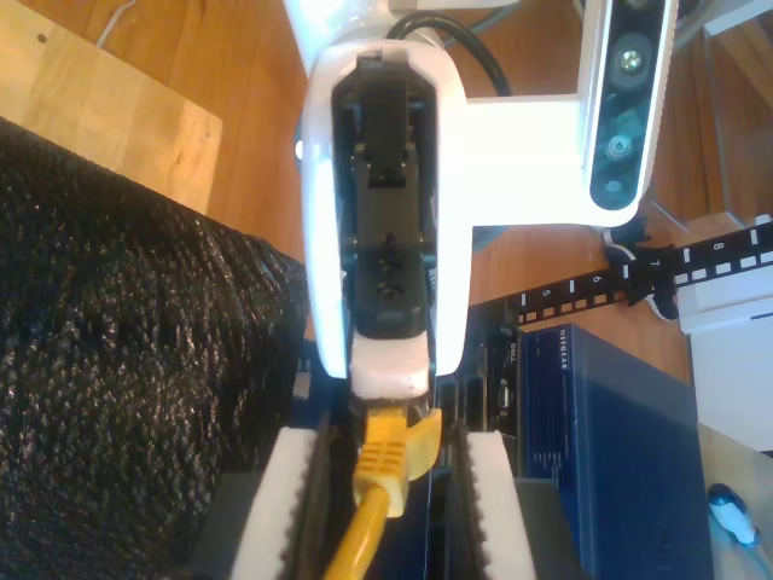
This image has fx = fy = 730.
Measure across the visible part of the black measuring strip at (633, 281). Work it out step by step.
Physical size ~ 2.6 cm
Edge pixels: (629, 264), (638, 298)
Size in pixels = sqrt((638 - 629)**2 + (298 - 264)**2) = 35 px
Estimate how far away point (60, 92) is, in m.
0.619
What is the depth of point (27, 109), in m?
0.595
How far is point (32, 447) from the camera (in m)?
0.464
